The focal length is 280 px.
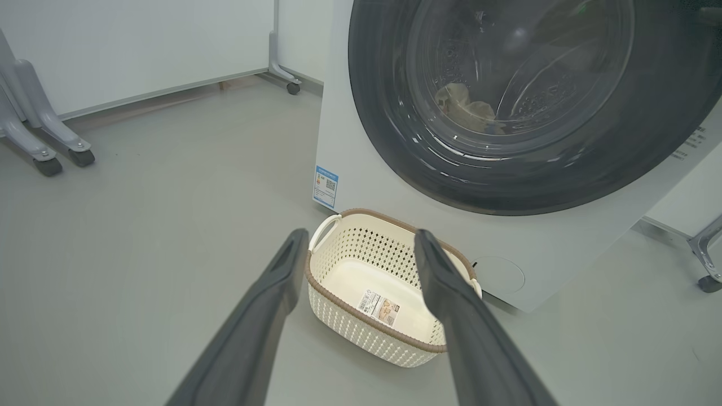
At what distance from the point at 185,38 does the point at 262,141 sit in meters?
0.491

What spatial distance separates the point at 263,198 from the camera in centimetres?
78.6

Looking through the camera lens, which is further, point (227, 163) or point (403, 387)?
point (227, 163)

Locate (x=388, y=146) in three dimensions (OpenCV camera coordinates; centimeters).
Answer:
(5.4, -9.3, 51.7)

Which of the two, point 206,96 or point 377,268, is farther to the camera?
point 206,96

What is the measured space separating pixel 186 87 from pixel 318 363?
115.9cm

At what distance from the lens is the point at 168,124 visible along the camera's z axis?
39.37 inches

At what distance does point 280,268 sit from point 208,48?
1345 mm

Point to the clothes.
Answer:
(466, 106)

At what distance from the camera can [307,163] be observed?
95.8 cm

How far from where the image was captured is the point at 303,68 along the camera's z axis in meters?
1.416

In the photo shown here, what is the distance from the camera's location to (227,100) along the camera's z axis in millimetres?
1235

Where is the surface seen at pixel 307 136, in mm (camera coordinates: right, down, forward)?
(-208, -238, 1100)

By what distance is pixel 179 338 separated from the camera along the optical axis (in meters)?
0.476

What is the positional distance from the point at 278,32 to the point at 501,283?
1.475 metres

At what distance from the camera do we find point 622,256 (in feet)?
2.841

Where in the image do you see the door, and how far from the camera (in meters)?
(395, 141), 0.509 meters

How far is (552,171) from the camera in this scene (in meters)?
0.409

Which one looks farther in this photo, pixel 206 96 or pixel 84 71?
pixel 206 96
